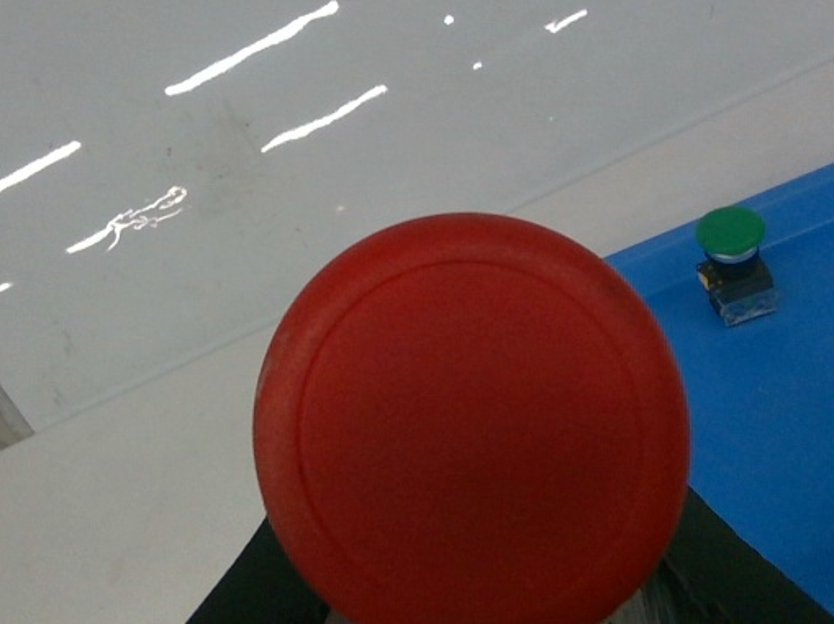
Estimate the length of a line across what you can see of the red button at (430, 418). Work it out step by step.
True size ≈ 4.3 cm
Opposite edges: (253, 418), (688, 418)
Size in the image = 688 − 253 = 435 px
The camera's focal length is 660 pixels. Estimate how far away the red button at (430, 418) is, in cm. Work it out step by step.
Depth = focal length × true size / size in the image = 660 × 4.3 / 435 = 6.5 cm
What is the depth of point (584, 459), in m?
0.062
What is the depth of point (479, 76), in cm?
58.7
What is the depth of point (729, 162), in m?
0.534
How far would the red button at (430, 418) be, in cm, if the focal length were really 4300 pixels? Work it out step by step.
Depth = focal length × true size / size in the image = 4300 × 4.3 / 435 = 42.5 cm
